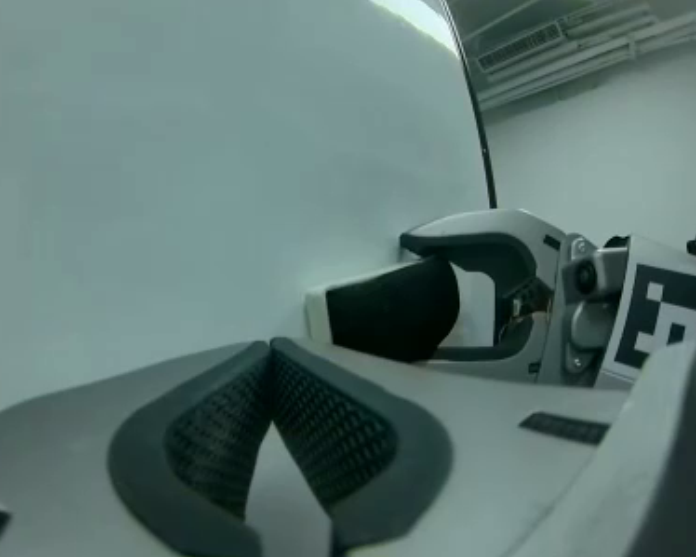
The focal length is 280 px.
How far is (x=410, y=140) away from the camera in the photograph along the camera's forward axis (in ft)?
0.768

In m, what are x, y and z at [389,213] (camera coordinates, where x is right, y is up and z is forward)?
(0.033, 0.048, 0.212)

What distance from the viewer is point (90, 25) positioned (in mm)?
62

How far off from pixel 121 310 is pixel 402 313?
0.146 metres

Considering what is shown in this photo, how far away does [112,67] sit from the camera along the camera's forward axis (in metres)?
0.077

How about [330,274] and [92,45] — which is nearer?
[92,45]

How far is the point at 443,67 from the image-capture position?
0.970ft

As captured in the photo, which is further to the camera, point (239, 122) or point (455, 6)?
point (455, 6)

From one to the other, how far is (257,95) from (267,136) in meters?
0.027

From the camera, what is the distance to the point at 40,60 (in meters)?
0.051

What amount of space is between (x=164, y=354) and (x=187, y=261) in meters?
0.045

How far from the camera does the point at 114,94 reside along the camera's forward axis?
8.1 cm

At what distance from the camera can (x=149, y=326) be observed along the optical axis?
10.8 cm

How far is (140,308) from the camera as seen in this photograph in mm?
105

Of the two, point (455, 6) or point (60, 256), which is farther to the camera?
point (455, 6)

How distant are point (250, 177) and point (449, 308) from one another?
0.157 metres

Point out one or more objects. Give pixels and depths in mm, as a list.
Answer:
- eraser (391, 306): 166 mm
- board (49, 135): 65 mm

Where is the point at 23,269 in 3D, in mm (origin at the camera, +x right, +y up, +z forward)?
(-128, -7, 68)
